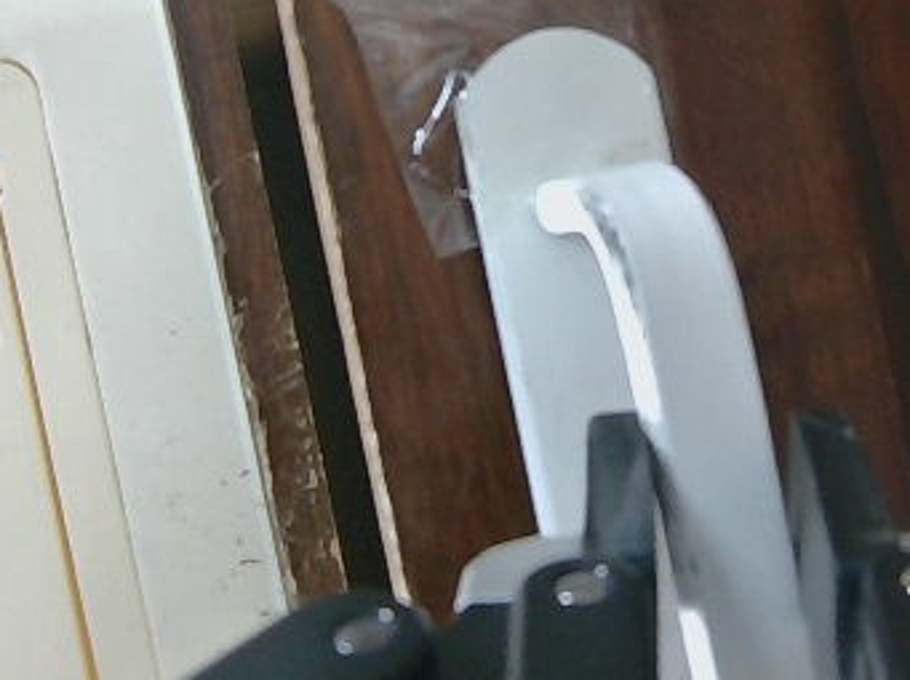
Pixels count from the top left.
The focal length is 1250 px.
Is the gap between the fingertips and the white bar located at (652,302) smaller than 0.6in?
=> No.
